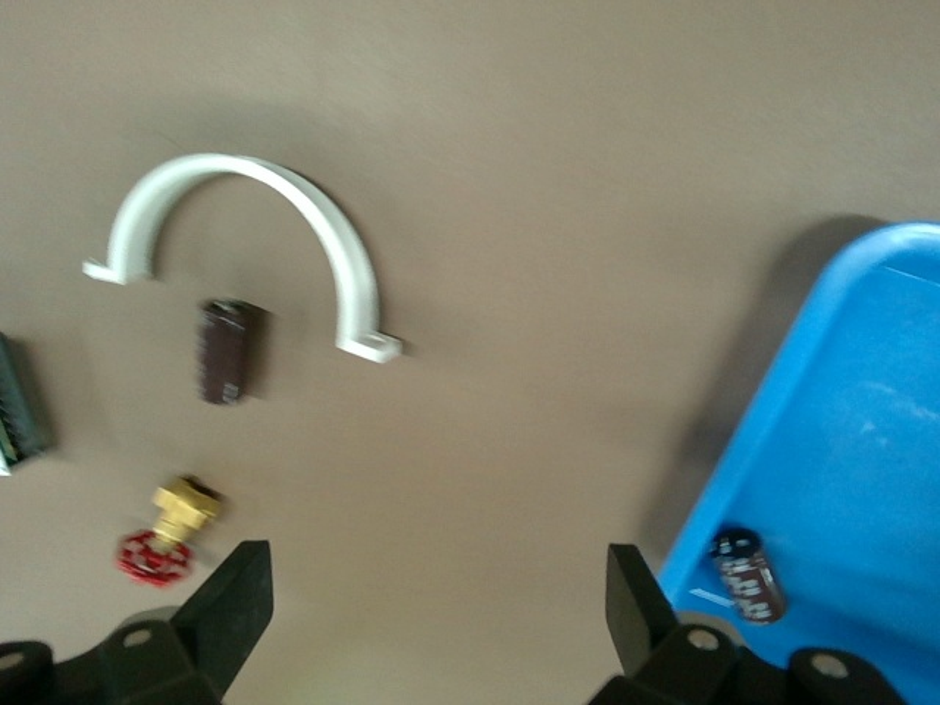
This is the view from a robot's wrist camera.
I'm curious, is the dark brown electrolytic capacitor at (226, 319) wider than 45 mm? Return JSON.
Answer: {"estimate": false}
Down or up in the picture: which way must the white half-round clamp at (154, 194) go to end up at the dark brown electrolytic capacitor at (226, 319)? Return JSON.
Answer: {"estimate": "down"}
